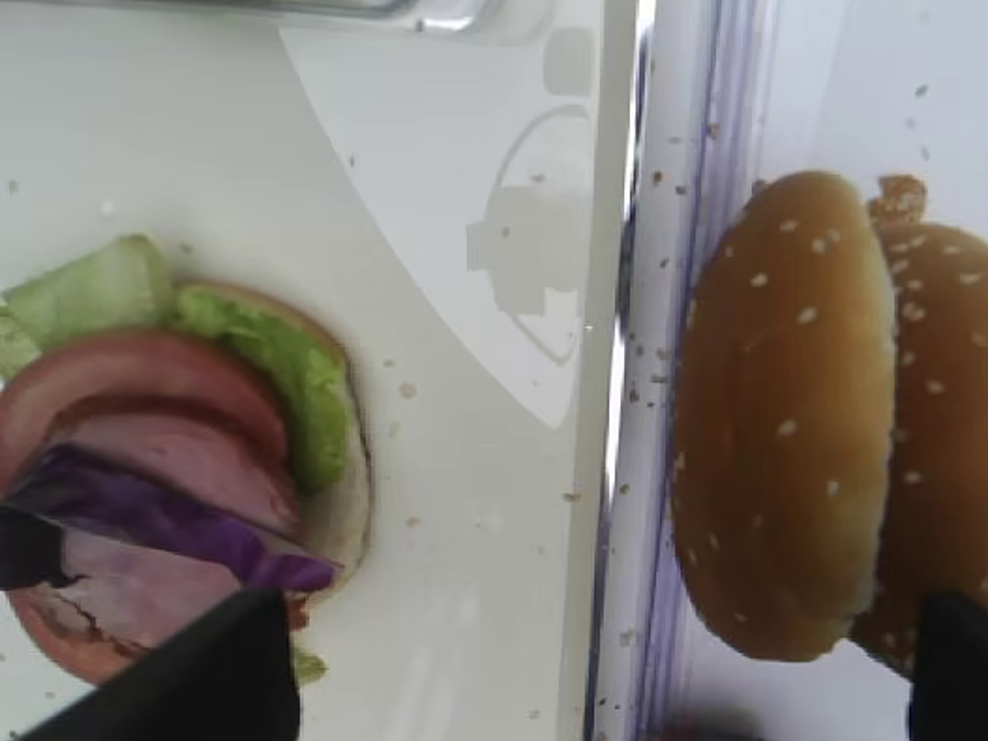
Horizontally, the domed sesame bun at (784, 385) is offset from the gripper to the right.
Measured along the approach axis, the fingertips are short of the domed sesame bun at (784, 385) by 1.2 inches.
